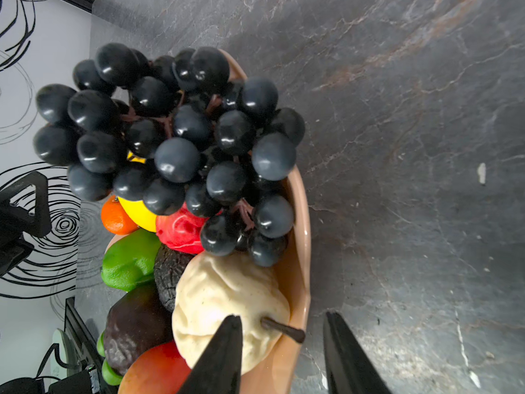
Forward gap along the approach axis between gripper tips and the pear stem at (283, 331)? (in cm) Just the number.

0.8

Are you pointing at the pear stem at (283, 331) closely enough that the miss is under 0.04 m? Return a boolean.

true

